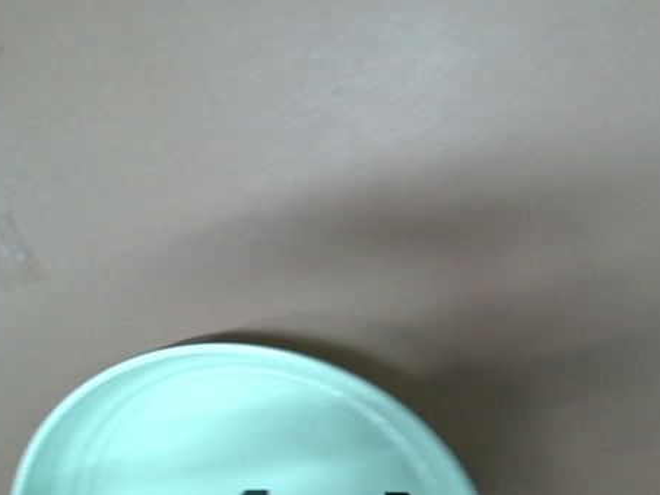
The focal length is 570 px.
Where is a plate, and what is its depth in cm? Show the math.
Location: (136, 470)
Edges: (18, 469), (459, 463)
Apparent size = sqrt((459 - 18)**2 + (469 - 463)**2) = 441 px
True size ~ 17.0 cm
Distance from the camera = focal length * true size / apparent size = 570 * 17.0 / 441 = 22.0 cm
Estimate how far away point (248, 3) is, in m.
0.20
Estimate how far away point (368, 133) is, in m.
0.20
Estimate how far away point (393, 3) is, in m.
0.19
